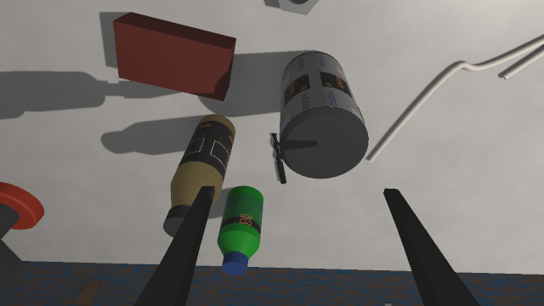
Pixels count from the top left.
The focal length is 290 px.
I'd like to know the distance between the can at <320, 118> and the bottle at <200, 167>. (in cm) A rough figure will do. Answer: 12 centimeters
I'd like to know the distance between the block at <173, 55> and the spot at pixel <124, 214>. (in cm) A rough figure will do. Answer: 31 centimeters
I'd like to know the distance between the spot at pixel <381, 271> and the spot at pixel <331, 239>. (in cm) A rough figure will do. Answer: 203 centimeters
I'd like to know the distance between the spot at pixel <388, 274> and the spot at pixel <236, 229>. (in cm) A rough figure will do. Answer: 227 centimeters
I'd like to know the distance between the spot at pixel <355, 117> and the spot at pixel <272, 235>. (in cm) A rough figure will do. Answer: 32 centimeters
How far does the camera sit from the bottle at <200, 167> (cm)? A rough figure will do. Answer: 26 centimeters
